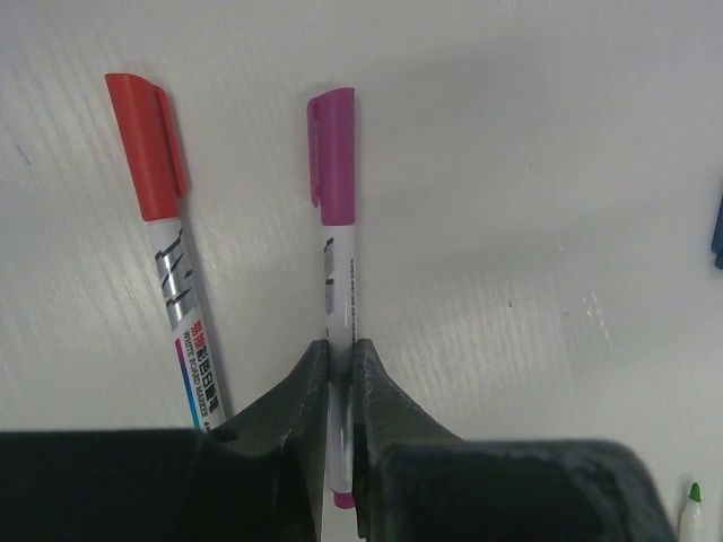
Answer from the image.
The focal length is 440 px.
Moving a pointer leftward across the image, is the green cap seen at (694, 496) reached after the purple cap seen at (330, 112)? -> no
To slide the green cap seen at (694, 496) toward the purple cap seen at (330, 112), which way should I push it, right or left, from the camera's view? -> left
